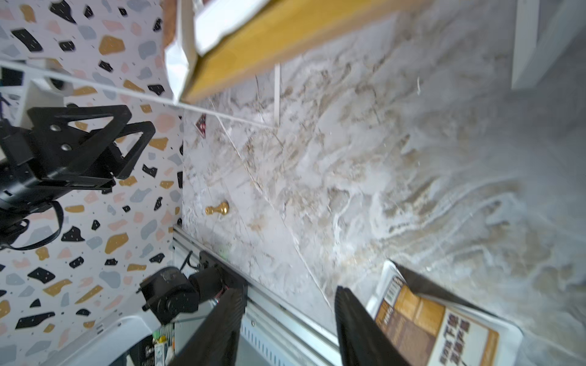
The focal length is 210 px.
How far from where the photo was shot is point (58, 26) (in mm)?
470

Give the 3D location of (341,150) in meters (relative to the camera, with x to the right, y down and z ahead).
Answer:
(0.070, -0.039, 0.275)

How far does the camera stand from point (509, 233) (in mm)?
174

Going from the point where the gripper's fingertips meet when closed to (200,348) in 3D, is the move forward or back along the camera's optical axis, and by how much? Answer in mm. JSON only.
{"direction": "back", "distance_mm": 35}

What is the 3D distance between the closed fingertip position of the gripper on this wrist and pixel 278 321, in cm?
32.4

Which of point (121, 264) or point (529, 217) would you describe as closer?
point (529, 217)

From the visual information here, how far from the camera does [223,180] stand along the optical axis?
477 millimetres

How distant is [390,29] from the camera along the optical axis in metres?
0.233

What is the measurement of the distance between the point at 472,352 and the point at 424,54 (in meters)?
0.265

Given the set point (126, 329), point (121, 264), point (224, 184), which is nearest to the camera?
point (126, 329)

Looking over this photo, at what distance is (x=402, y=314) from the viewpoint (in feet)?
0.670

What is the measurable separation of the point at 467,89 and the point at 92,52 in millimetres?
767

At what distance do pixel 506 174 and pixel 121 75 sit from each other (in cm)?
79.5

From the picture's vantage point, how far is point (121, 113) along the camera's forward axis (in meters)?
0.227

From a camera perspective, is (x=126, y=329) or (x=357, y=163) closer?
(x=357, y=163)

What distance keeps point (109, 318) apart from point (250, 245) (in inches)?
10.09

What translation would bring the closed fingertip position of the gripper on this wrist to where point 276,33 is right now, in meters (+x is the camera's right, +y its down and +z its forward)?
(-0.008, -0.137, 0.033)

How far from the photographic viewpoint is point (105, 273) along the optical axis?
0.579 meters

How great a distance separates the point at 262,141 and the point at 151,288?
1.064 feet

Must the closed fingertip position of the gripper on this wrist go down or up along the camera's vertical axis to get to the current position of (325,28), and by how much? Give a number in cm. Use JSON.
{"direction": "up", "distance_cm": 12.5}

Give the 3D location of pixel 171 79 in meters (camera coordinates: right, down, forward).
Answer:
(-0.105, -0.085, 0.183)

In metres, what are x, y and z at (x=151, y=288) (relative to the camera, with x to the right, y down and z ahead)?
(-0.253, 0.184, 0.377)

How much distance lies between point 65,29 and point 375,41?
0.690 meters

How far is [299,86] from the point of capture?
12.64 inches

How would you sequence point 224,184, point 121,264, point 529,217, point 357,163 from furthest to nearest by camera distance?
1. point 121,264
2. point 224,184
3. point 357,163
4. point 529,217

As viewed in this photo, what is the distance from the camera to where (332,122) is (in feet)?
0.933

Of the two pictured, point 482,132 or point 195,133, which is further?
point 195,133
